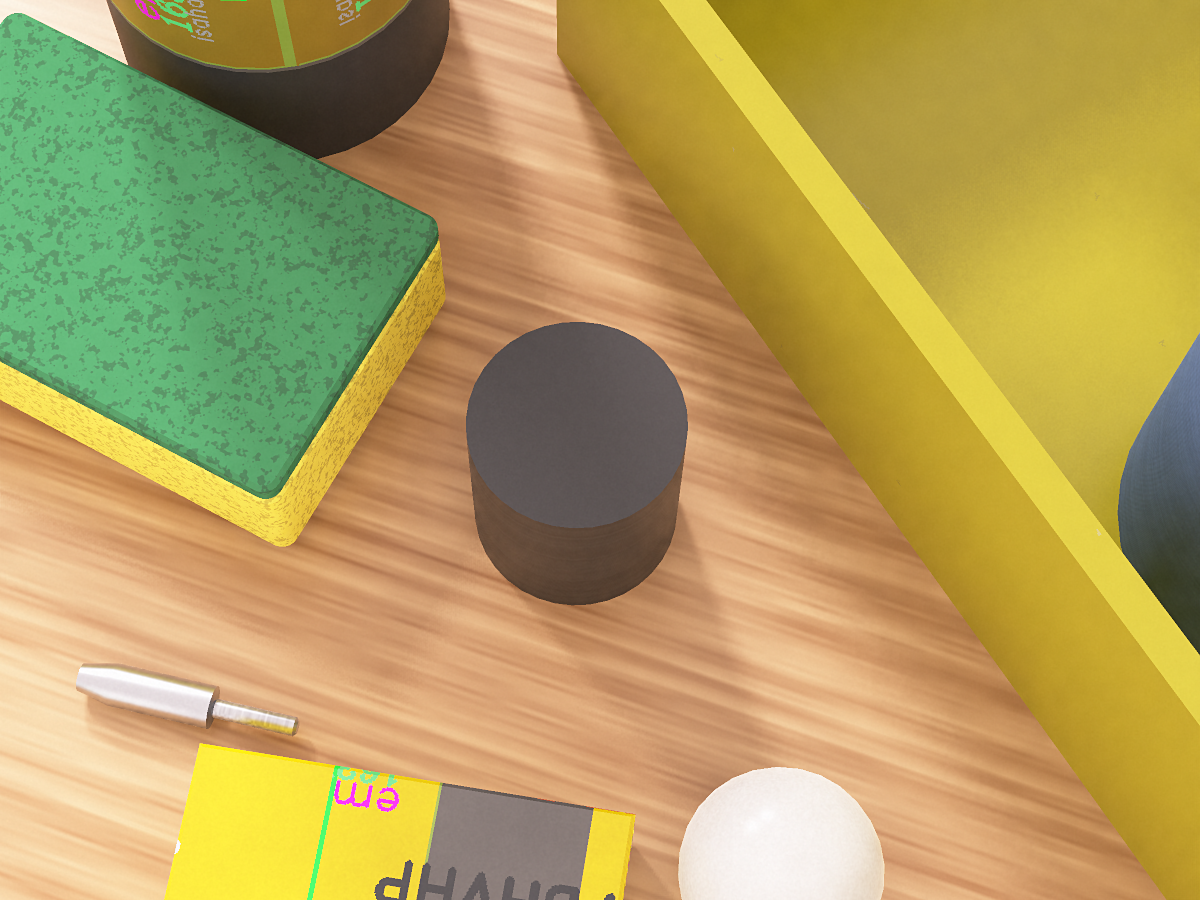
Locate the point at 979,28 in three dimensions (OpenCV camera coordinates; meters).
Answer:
(0.088, -0.097, 0.544)

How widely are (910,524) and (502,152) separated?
0.417 feet

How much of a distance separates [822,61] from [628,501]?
141 millimetres

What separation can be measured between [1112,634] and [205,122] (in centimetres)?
21.5

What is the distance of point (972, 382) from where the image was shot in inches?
17.07

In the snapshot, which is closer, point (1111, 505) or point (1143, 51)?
point (1111, 505)

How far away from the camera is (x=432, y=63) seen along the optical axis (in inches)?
21.08

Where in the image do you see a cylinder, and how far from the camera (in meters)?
(576, 461), 0.454 meters

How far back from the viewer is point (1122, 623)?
1.370 feet

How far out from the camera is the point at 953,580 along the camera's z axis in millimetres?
488

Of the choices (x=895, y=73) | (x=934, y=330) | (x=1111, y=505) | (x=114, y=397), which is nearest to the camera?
(x=934, y=330)

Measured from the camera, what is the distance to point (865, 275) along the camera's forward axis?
0.441m

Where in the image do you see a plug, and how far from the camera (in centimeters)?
(173,698), 47.8 centimeters

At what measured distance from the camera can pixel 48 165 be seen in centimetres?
49.0

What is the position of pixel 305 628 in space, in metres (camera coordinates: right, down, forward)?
(-0.062, 0.037, 0.493)

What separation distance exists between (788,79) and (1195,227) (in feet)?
0.320

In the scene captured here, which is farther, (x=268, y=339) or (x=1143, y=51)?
(x=1143, y=51)

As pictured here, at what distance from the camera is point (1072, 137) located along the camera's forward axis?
0.534 meters

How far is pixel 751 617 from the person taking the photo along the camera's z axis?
0.495 metres
